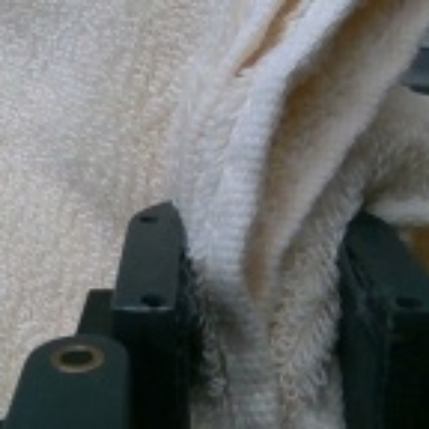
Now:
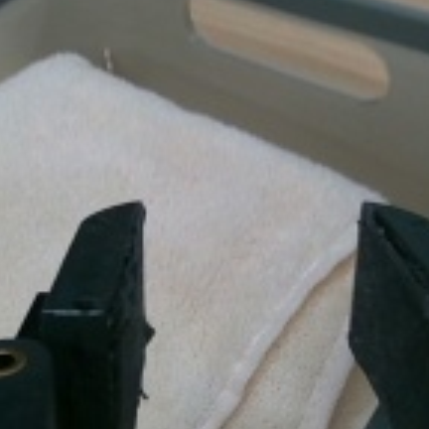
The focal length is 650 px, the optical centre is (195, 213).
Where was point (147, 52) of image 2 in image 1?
hidden
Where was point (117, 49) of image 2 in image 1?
hidden
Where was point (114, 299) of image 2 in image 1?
on the gripper
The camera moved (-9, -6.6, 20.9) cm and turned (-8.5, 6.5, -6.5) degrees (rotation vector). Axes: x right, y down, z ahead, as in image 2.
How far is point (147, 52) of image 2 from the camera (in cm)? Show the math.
In image 1: hidden, so can't triangulate
Depth: about 26.3 cm
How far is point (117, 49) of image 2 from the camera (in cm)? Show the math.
In image 1: hidden, so can't triangulate
Depth: about 27.0 cm
